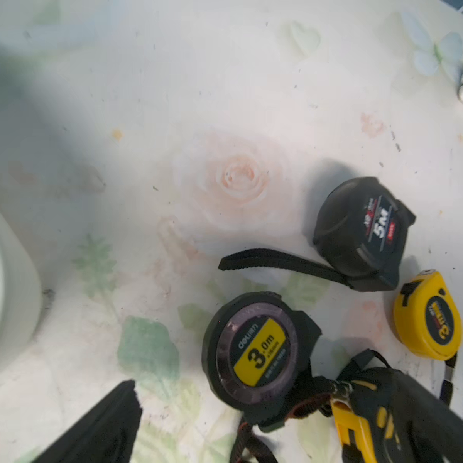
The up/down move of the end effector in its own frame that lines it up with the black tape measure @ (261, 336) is 0.025 metres down.
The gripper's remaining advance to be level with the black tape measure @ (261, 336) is 0.047 metres.
